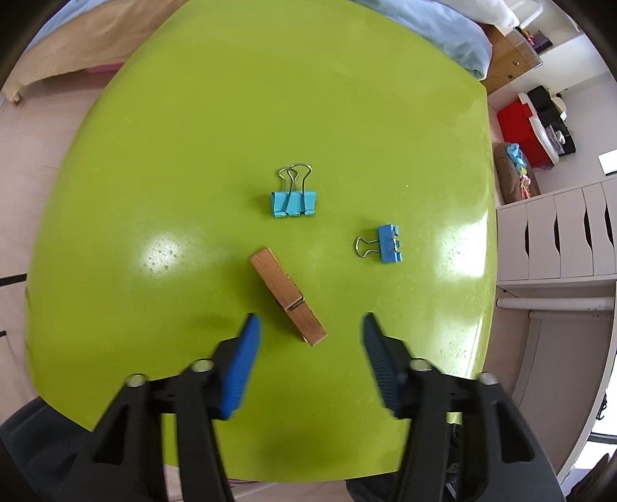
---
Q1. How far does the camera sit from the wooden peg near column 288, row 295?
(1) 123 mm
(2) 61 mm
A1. (1) 123 mm

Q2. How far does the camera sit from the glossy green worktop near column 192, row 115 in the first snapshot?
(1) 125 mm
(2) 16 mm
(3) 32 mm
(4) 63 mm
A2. (1) 125 mm

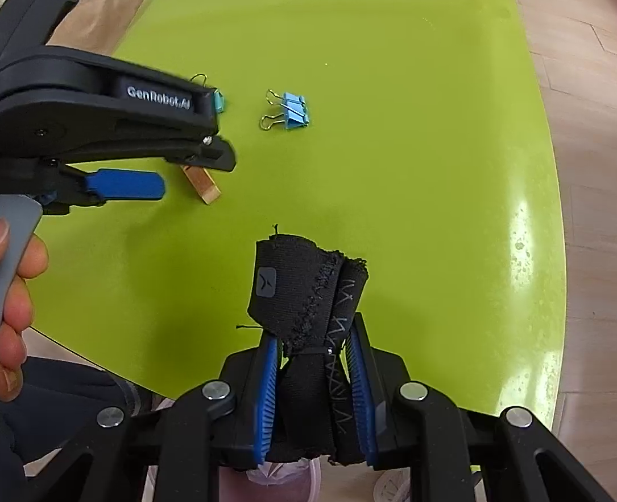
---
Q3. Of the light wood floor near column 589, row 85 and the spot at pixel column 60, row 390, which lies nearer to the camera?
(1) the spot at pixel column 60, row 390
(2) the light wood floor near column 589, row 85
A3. (1) the spot at pixel column 60, row 390

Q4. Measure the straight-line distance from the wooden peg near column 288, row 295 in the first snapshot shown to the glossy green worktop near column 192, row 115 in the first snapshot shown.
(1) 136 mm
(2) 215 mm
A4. (1) 136 mm

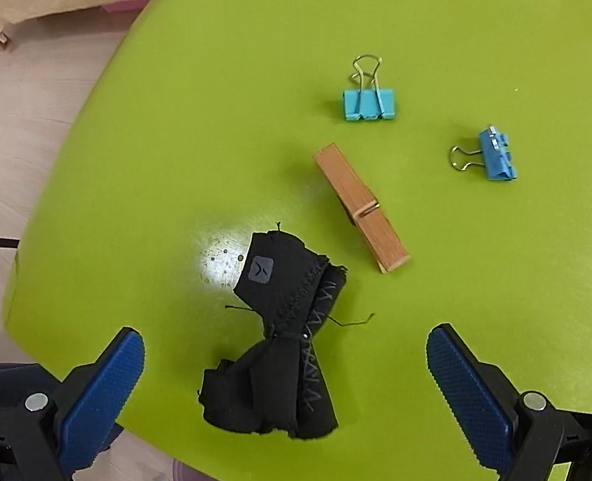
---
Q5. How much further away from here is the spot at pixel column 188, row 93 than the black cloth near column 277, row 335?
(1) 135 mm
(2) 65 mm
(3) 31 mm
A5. (2) 65 mm

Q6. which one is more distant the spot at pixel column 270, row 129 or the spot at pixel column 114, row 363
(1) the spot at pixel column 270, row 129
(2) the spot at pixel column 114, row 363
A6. (1) the spot at pixel column 270, row 129

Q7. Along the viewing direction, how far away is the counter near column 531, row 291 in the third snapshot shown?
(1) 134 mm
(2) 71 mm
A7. (1) 134 mm

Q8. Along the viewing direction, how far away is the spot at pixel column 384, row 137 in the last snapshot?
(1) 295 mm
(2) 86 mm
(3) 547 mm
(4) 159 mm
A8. (4) 159 mm

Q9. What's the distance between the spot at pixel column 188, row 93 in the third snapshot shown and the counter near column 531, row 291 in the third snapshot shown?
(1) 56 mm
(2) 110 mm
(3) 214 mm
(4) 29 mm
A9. (3) 214 mm

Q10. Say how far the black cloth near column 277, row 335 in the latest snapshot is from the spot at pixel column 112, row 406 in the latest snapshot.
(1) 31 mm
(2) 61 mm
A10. (2) 61 mm

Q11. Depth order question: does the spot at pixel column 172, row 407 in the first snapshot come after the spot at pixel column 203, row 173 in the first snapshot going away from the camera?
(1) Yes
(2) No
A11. (2) No

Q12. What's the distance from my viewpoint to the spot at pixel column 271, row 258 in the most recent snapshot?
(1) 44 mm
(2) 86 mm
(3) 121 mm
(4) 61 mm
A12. (3) 121 mm

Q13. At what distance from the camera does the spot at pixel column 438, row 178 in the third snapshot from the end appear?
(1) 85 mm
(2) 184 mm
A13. (2) 184 mm

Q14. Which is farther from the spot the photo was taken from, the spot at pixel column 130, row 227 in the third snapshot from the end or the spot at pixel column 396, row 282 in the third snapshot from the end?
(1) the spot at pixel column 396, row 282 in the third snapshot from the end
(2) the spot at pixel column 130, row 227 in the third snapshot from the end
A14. (1) the spot at pixel column 396, row 282 in the third snapshot from the end

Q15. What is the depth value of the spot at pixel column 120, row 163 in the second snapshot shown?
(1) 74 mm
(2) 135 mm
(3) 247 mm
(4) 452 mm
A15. (3) 247 mm

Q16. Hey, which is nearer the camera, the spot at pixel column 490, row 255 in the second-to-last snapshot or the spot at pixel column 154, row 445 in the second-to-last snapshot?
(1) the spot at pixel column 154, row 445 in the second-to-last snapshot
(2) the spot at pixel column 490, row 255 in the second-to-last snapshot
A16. (1) the spot at pixel column 154, row 445 in the second-to-last snapshot

